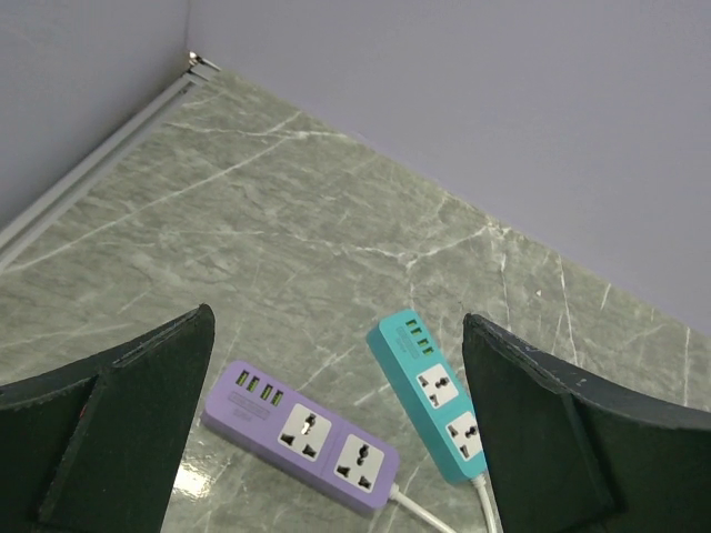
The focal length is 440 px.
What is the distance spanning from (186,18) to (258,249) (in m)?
0.321

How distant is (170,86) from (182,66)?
0.050 meters

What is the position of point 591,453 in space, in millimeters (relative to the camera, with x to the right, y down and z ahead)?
(38, 29, 69)

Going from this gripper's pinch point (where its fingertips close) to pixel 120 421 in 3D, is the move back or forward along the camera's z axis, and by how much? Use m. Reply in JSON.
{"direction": "back", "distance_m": 0.058}

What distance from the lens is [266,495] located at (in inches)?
12.97

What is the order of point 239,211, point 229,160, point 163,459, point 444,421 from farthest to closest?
point 229,160 → point 239,211 → point 444,421 → point 163,459

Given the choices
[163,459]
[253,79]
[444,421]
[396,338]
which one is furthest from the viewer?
[253,79]

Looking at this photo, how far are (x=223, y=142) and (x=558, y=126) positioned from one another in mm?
387

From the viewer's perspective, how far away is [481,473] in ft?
1.307

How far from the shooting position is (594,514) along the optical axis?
0.069m

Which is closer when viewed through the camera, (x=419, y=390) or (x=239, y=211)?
(x=419, y=390)

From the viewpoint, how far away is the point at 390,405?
0.406 meters

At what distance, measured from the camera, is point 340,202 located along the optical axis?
51.8 centimetres

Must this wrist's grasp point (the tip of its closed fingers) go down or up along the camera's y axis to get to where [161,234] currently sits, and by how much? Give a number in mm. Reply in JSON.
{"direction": "up", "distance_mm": 50}

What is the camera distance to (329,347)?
414 millimetres

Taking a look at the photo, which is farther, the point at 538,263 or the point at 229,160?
the point at 538,263

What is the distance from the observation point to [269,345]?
393mm

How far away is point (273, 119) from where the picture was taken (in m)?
0.550

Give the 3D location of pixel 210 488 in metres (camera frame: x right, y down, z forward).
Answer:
(-0.106, 0.162, 0.318)

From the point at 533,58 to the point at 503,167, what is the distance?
0.138 meters

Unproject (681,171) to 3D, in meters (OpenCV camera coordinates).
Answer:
(0.378, -0.113, 0.496)

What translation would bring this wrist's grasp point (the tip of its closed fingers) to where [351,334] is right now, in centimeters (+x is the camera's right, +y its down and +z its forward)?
(0.4, 4.7, 28.2)

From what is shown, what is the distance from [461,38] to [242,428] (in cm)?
44.0

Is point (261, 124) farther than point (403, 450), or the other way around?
point (261, 124)

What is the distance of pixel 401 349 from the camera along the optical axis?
1.338 ft

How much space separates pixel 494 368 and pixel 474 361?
0.019 metres

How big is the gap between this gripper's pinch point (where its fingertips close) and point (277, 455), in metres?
0.218
